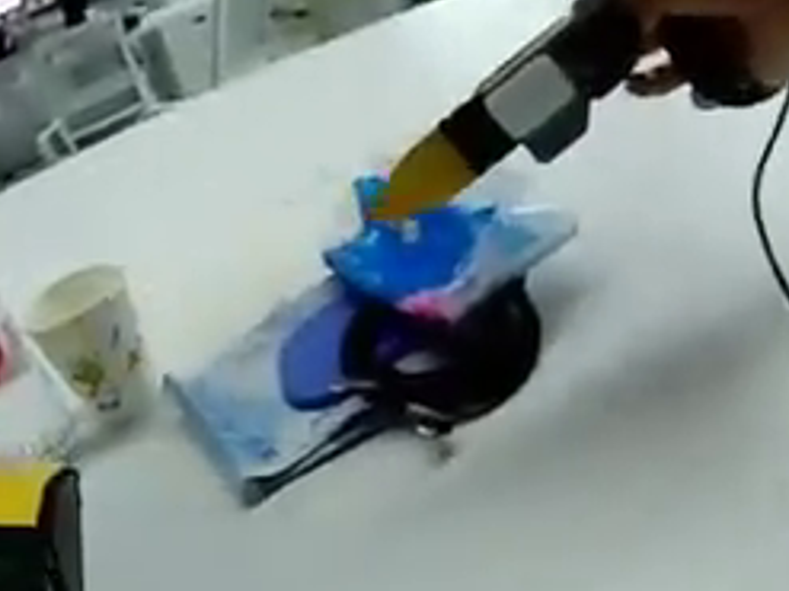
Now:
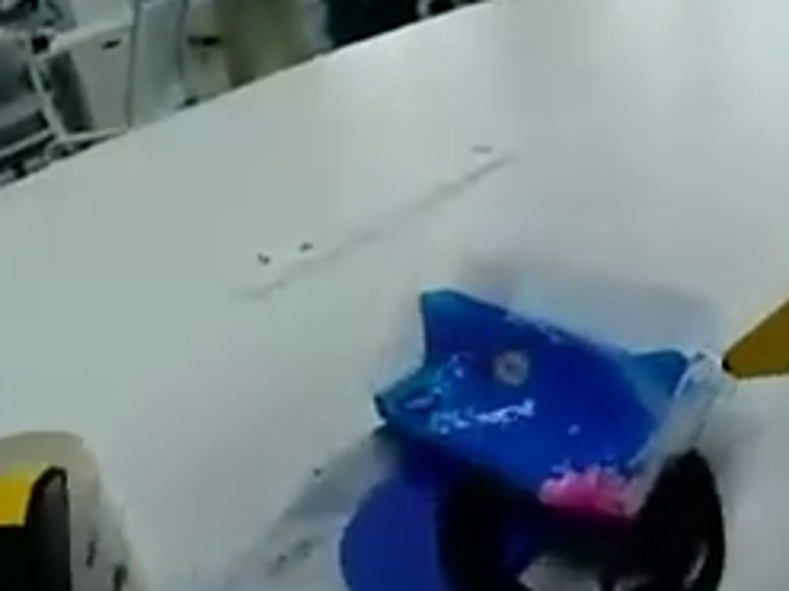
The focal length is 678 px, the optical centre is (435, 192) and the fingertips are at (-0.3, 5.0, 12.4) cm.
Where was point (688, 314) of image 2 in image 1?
[515, 186]
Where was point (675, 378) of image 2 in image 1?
[487, 226]
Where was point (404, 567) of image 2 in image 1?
[317, 356]
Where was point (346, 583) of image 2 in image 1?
[279, 368]
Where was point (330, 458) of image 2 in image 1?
[296, 295]
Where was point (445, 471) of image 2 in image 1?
[358, 298]
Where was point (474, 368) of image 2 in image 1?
[390, 232]
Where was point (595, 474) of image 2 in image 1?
[434, 292]
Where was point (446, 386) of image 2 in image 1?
[373, 245]
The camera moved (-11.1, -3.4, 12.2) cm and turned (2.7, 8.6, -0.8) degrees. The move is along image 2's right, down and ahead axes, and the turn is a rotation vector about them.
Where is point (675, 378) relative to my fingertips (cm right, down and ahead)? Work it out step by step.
In image 1: (487, 226)
Lens distortion: large, but it has little effect on this depth
With the camera's turn undone = (487, 226) rotated by (-2.7, -8.6, 0.8) degrees = (384, 258)
Disparity in x = 384 − 675 = -291 px
Pixels from centre = 384 − 435 = -51 px
Depth = (focal length × move right − pixels from centre × move ahead) / disparity = (678 × (-11.1) − (-51) × 12.2) / (-291) = (-7525.8 − (-622.2)) / (-291) = -6903.6 / (-291) = 23.7 cm
Right of the camera ≈ 9.0 cm
Down from the camera ≈ 7.0 cm
Offset = (right, down, depth) − fingertips = (9.0, 7.0, 23.7) − (-0.3, 5.0, 12.4) = (9.3, 2.0, 11.3) cm
Between the fingers? no
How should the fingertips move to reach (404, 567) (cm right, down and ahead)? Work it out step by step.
In image 1: (317, 356)
Lens distortion: large, but it has little effect on this depth
With the camera's turn undone = (317, 356) rotated by (-2.7, -8.6, 0.8) degrees = (204, 395)
Disparity in x = 204 − 404 = -200 px
Pixels from centre = 204 − 435 = -231 px
Depth = (focal length × move right − pixels from centre × move ahead) / disparity = (678 × (-11.1) − (-231) × 12.2) / (-200) = (-7525.8 − (-2818.2)) / (-200) = -4707.6 / (-200) = 23.5 cm
Right of the camera ≈ -1.2 cm
Down from the camera ≈ 14.6 cm
Offset = (right, down, depth) − fingertips = (-1.2, 14.6, 23.5) − (-0.3, 5.0, 12.4) = (-0.9, 9.6, 11.1) cm
Between the fingers? no
